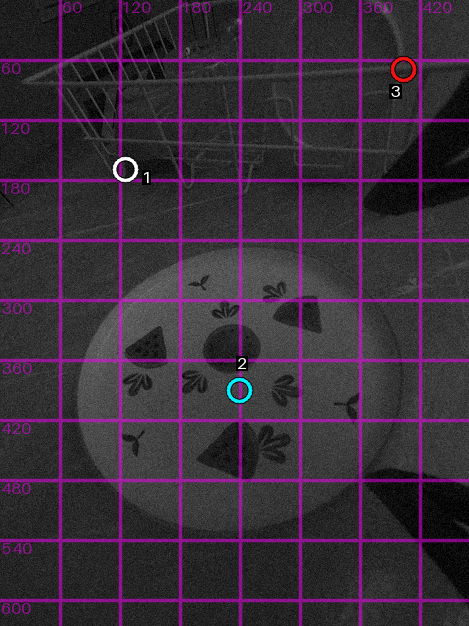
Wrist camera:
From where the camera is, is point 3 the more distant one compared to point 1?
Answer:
No.
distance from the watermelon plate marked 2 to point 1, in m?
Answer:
0.407 meters.
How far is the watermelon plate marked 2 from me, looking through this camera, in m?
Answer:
0.177 meters.
